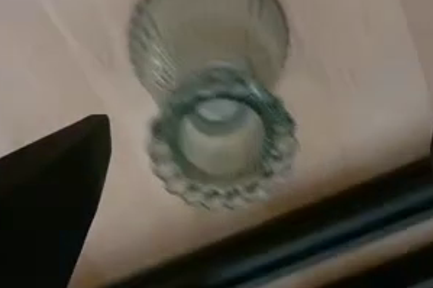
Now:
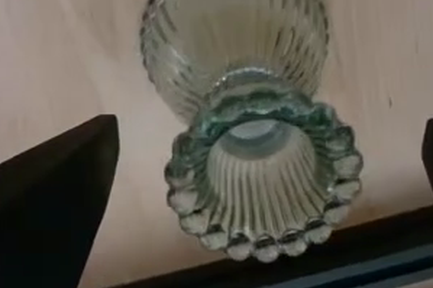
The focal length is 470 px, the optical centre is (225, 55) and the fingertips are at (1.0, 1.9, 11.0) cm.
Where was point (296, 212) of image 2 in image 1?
[255, 168]
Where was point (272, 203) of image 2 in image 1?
[238, 162]
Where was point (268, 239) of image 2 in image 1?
[234, 191]
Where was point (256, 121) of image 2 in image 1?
[211, 101]
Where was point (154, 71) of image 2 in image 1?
[142, 77]
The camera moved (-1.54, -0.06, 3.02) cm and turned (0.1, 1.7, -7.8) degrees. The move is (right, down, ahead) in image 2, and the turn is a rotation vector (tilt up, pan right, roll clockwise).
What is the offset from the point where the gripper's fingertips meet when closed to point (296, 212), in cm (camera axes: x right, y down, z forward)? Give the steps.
In image 1: (255, 168)
Lens distortion: small
Corrected for the turn = (255, 168) rotated by (-0.1, -1.7, 7.8) degrees = (225, 171)
Shift in x = 225 - 296 = -71 px
Pixels from centre = 225 - 225 = 0 px
Depth = (focal length · move right - pixels from centre · move ahead) / shift = (470 · (-1.54) - 0 · 3.02) / (-71) = (-723.8 - 0) / (-71) = -723.8 / (-71) = 10.2 cm
Right of the camera = (x - centre x) · depth / focal length = (296 - 225) · 10.2 / 470 = 1.5 cm
Down from the camera = (y - centre y) · depth / focal length = (212 - 55) · 10.2 / 470 = 3.4 cm
From the fingertips = (right, down, depth) - fingertips = (1.5, 3.4, 10.2) - (1.0, 1.9, 11.0) = (0.5, 1.5, -0.8) cm
Would the fingertips close on that exact spot? maybe
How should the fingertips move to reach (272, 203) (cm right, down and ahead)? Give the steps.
In image 1: (238, 162)
Lens distortion: small
Corrected for the turn = (238, 162) rotated by (-0.1, -1.7, 7.8) degrees = (209, 163)
Shift in x = 209 - 272 = -63 px
Pixels from centre = 209 - 225 = -16 px
Depth = (focal length · move right - pixels from centre · move ahead) / shift = (470 · (-1.54) - (-16) · 3.02) / (-63) = (-723.8 - (-48.32)) / (-63) = -675.48 / (-63) = 10.7 cm
Right of the camera = (x - centre x) · depth / focal length = (272 - 225) · 10.7 / 470 = 1.1 cm
Down from the camera = (y - centre y) · depth / focal length = (203 - 55) · 10.7 / 470 = 3.4 cm
From the fingertips = (right, down, depth) - fingertips = (1.1, 3.4, 10.7) - (1.0, 1.9, 11.0) = (0.1, 1.5, -0.3) cm
Would the fingertips close on that exact spot? maybe
